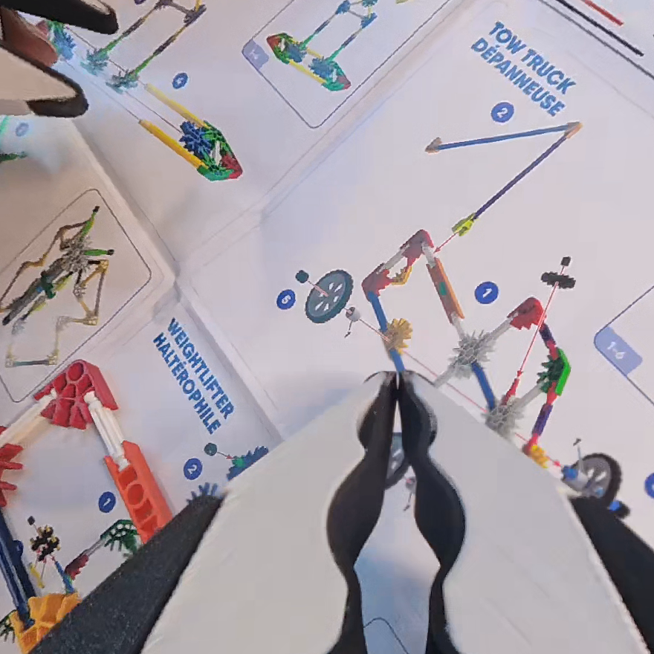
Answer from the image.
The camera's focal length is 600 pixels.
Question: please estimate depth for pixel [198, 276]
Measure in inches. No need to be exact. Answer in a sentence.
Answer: Relative to the camera, pixel [198, 276] sits at a depth of 9 in.

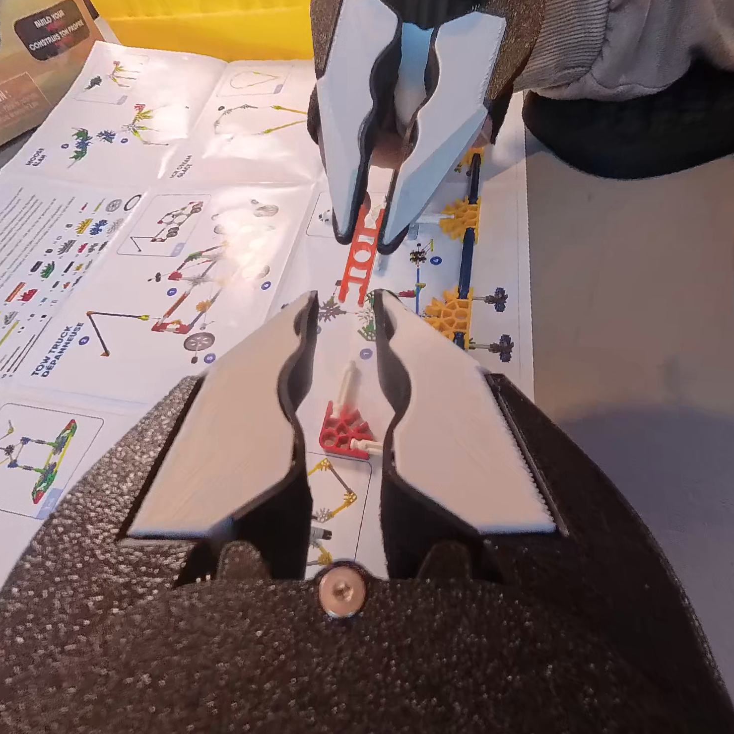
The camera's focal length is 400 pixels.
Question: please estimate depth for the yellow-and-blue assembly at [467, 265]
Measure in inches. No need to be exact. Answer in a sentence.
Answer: Relative to the camera, the yellow-and-blue assembly at [467, 265] sits at a depth of 9 in.

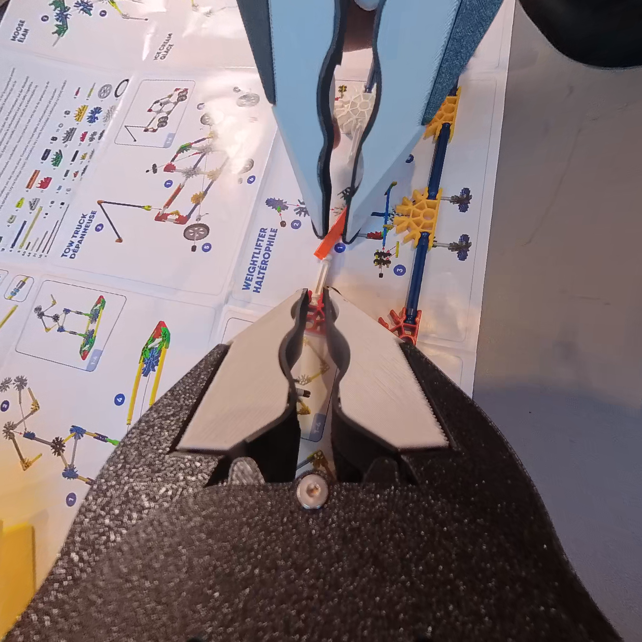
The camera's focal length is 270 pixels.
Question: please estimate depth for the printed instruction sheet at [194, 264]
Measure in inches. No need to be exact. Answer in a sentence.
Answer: Relative to the camera, the printed instruction sheet at [194, 264] sits at a depth of 7 in.

